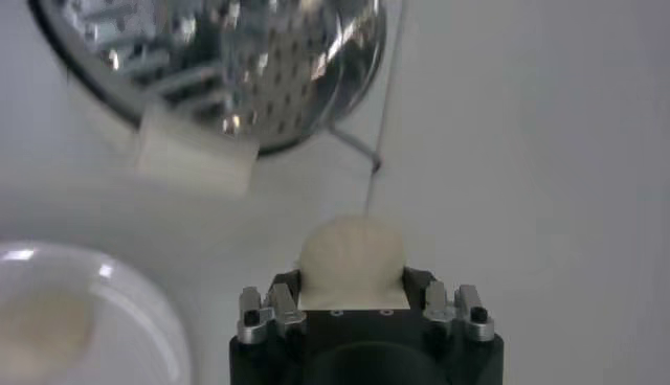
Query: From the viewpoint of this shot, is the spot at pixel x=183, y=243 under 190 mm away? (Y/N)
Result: N
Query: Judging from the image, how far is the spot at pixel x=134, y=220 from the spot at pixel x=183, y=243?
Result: 61 mm
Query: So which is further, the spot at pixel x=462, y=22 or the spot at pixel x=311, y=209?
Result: the spot at pixel x=462, y=22
